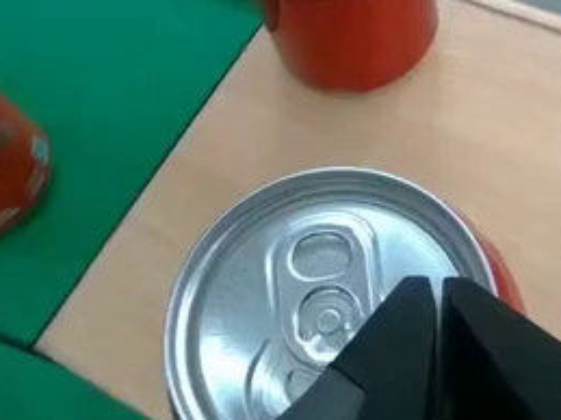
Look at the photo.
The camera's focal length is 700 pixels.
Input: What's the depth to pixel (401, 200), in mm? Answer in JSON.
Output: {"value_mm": 124}
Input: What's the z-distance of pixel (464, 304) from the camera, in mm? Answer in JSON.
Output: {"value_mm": 90}
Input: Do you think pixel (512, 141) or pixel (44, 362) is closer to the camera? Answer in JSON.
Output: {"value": "pixel (512, 141)"}
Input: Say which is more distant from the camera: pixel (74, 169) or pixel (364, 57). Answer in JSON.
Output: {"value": "pixel (74, 169)"}
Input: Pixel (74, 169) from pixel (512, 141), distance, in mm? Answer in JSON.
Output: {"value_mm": 205}
